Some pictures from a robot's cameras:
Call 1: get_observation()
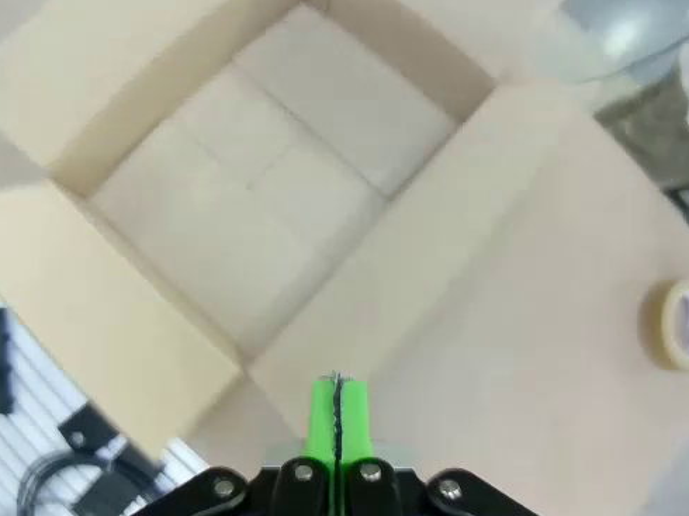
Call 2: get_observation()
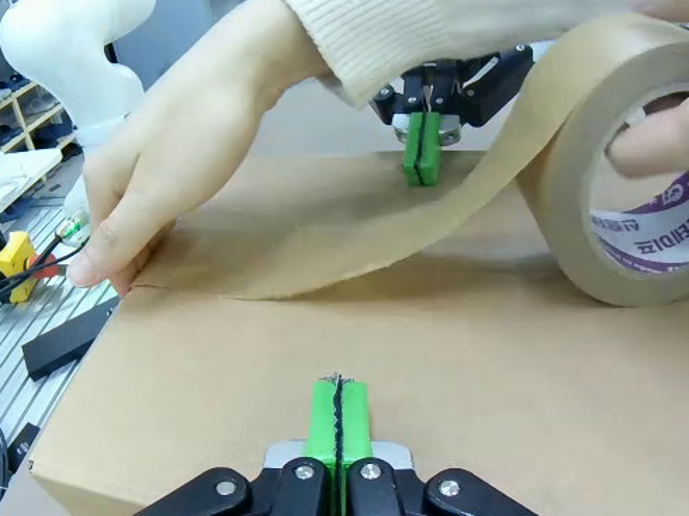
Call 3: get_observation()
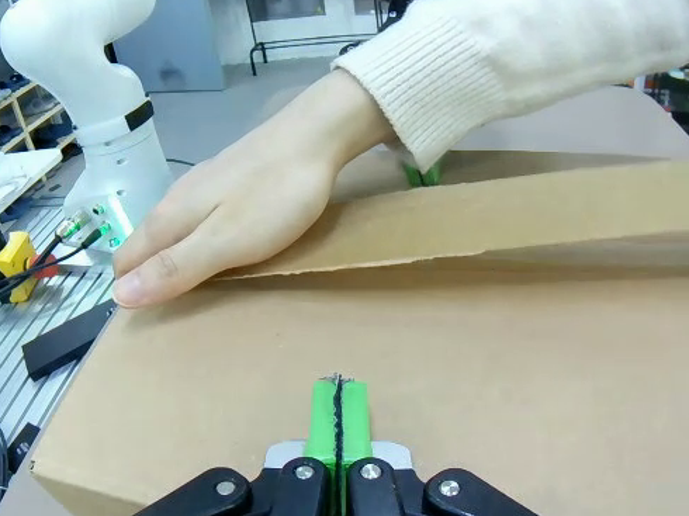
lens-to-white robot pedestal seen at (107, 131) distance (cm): 60
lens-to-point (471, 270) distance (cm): 22
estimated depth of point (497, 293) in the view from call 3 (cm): 20
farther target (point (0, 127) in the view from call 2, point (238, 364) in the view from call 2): point (0, 127) in the view from call 2
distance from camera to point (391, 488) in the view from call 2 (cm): 10
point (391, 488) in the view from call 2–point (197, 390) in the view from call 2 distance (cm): 10
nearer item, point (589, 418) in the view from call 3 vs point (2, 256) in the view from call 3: point (589, 418) in the view from call 3
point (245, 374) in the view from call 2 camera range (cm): 18
